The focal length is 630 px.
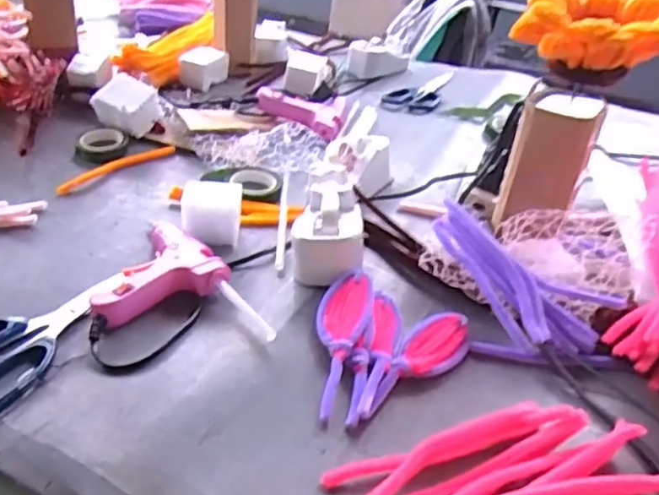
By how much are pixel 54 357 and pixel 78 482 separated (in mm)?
108

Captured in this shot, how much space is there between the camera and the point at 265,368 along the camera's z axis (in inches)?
16.09

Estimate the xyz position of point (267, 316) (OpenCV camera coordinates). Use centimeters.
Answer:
(-4.5, 5.0, 44.9)

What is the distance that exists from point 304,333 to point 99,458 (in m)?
0.17

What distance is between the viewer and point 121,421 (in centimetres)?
36.1

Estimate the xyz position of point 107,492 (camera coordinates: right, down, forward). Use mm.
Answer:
(-117, 129, 316)

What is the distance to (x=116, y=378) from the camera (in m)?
0.40

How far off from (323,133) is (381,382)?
0.41 meters

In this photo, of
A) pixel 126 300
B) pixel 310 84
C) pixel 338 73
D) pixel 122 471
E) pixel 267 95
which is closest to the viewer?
pixel 122 471

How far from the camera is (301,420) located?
1.265 ft

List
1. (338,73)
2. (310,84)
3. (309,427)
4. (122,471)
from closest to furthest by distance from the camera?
(122,471) < (309,427) < (310,84) < (338,73)

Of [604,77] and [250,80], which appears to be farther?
[250,80]

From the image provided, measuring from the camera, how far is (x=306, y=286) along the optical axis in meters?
0.48

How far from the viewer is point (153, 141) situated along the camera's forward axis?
0.69 meters

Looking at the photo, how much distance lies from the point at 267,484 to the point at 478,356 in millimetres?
188

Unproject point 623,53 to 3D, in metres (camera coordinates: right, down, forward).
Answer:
(0.193, -0.129, 0.448)

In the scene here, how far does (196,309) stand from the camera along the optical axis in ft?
1.50

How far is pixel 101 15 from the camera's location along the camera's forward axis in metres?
1.02

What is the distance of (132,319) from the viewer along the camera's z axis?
1.447 ft

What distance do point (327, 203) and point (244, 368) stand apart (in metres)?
0.17

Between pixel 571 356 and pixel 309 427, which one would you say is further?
pixel 571 356

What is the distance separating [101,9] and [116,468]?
0.91 meters

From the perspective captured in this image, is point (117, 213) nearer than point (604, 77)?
No
